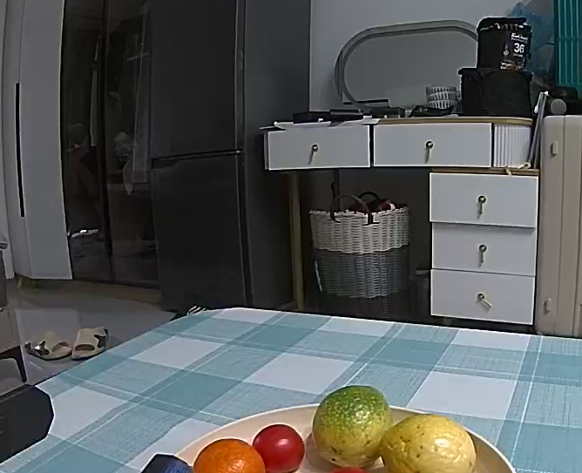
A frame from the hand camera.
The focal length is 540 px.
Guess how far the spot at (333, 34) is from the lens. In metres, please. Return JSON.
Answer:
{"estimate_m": 2.29}
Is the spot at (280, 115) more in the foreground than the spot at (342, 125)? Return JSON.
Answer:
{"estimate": false}
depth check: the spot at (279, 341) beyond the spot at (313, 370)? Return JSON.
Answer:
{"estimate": true}
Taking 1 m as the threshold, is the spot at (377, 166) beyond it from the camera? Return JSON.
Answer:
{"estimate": true}
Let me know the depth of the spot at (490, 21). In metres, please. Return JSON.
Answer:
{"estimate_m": 1.54}
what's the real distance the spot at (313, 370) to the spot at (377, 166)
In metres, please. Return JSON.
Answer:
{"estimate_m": 1.34}
